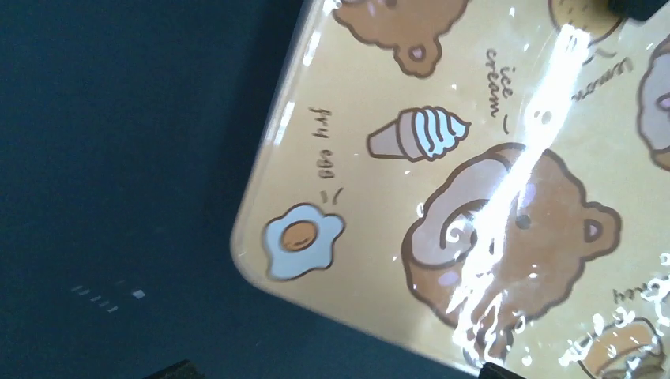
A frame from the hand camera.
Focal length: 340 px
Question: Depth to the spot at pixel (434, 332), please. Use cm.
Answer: About 13.9 cm from the camera.

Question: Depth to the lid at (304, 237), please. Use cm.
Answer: About 13.8 cm from the camera.

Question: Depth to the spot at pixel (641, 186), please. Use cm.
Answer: About 13.1 cm from the camera.

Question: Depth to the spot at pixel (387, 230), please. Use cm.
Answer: About 13.7 cm from the camera.

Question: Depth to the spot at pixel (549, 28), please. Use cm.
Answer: About 12.6 cm from the camera.

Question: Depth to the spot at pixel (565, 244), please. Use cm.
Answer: About 13.4 cm from the camera.

